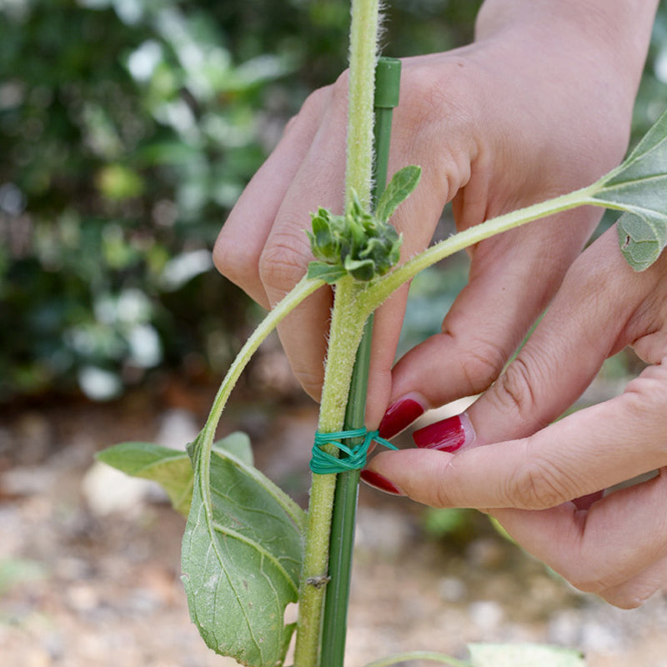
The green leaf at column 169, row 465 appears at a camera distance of 437mm.
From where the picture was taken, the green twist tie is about 378mm away.
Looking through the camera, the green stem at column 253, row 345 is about 360mm away.
